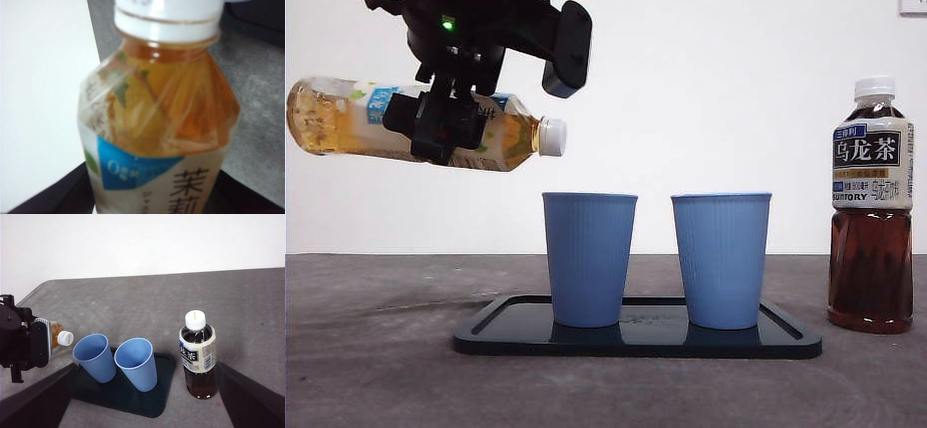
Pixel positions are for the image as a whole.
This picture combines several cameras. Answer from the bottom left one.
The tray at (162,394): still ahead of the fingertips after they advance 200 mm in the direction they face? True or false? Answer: true
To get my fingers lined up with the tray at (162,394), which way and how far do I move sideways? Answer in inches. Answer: 1.4 in to the right or so.
